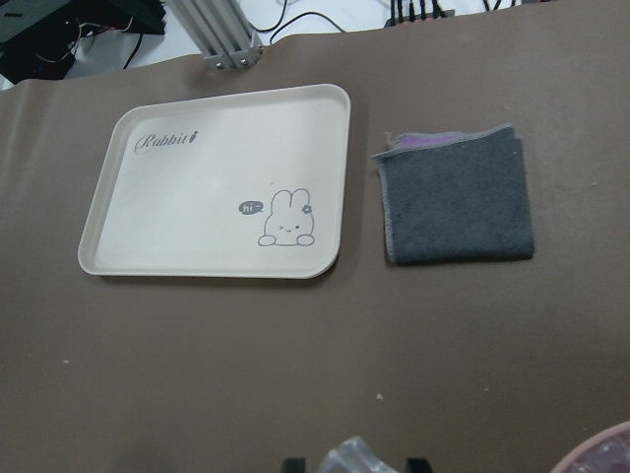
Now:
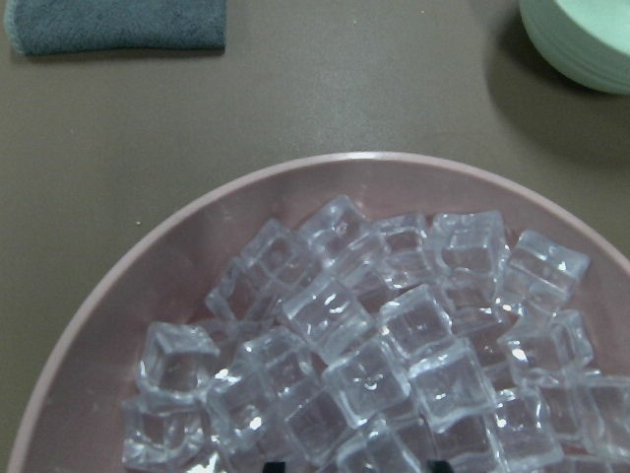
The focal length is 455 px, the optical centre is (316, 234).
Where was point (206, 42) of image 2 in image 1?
[521, 254]
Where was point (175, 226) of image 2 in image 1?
[579, 456]
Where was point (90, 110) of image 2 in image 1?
[441, 303]
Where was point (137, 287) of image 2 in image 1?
out of view
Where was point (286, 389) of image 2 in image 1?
out of view
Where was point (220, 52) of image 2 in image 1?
[530, 258]
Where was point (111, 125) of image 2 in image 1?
[457, 315]
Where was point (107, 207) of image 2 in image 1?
[462, 377]
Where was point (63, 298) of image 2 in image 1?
[441, 439]
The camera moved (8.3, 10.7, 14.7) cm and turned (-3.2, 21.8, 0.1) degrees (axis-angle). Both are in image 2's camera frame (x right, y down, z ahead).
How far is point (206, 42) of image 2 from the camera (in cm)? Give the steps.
In image 1: (521, 254)
Lens distortion: small
With the camera's turn undone = (521, 254) rotated by (3.2, -21.8, -0.1) degrees = (335, 227)
Shift in y = 227 - 42 = 185 px
Pixels from centre = 227 - 234 = -7 px
Depth = (focal length * move down - pixels from centre * move ahead) / shift = (455 * 10.7 - (-7) * 14.7) / 185 = (4868.5 - (-102.9)) / 185 = 4971.4 / 185 = 26.9 cm
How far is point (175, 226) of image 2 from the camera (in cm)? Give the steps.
In image 1: (579, 456)
Lens distortion: small
With the camera's turn undone = (579, 456) rotated by (3.2, -21.8, -0.1) degrees = (379, 400)
Shift in x = 379 - 175 = 204 px
Pixels from centre = 379 - 316 = 63 px
Depth = (focal length * move right - pixels from centre * move ahead) / shift = (455 * 8.3 - 63 * 14.7) / 204 = (3776.5 - 926.1) / 204 = 2850.4 / 204 = 14.0 cm
